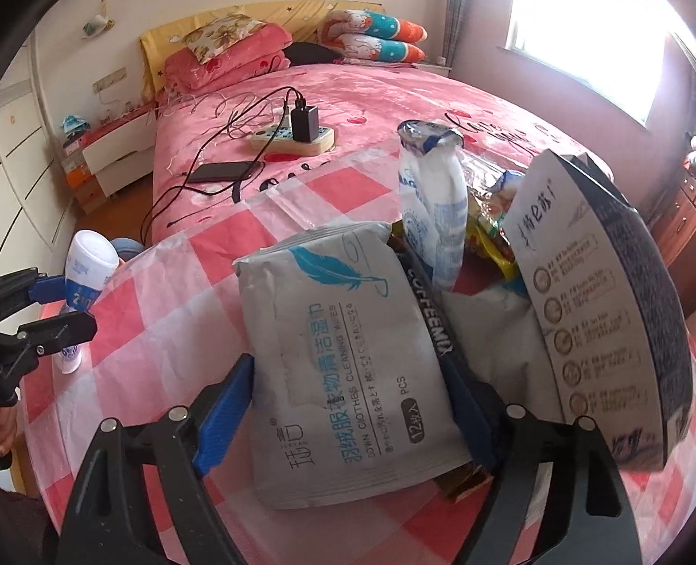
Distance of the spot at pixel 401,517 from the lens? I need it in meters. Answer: 0.084 meters
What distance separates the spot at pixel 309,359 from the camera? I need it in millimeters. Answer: 106 millimeters
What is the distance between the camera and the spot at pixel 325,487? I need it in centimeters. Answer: 8.2 centimeters
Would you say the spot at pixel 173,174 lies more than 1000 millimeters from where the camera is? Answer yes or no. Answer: no
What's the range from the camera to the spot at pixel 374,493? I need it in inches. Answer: 3.1 inches
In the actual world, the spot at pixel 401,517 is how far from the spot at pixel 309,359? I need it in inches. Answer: 3.3 inches
